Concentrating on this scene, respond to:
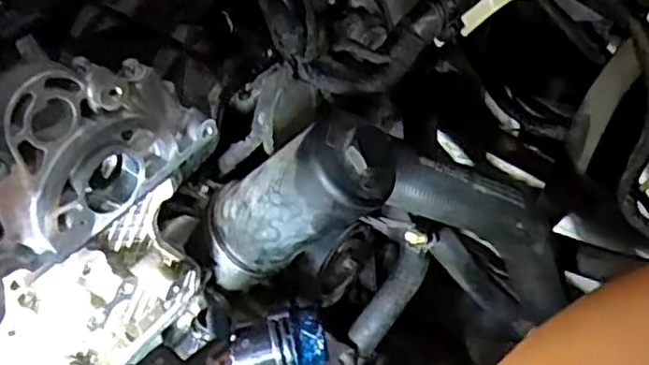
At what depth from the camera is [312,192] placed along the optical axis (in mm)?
376

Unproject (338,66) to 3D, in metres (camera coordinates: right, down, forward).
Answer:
(0.009, -0.074, 0.424)

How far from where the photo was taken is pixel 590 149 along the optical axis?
0.52 meters

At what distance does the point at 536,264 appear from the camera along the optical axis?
18.47 inches

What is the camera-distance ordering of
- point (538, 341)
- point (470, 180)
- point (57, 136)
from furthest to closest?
1. point (470, 180)
2. point (57, 136)
3. point (538, 341)

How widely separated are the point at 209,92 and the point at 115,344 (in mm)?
170

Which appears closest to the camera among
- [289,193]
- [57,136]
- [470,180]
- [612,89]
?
[57,136]

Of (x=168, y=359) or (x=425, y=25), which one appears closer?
(x=168, y=359)

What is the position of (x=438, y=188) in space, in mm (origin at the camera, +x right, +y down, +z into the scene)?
(77, 4, 449)

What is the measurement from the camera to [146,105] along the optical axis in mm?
308

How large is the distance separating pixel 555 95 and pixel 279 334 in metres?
0.41

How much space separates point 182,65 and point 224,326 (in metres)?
0.17

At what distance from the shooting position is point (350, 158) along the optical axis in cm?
37.0

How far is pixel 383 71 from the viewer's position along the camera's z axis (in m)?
0.41

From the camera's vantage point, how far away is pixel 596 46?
61.7 centimetres

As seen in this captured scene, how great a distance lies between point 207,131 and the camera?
343 mm

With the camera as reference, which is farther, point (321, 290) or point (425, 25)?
point (321, 290)

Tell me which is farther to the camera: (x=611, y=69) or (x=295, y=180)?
(x=611, y=69)

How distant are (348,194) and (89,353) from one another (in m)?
0.17

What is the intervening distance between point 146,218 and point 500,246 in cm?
24.8

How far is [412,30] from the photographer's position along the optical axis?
412 mm

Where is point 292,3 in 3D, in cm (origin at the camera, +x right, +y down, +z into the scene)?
(-1.9, -10.7, 39.4)

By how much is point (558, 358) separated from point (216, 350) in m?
0.12
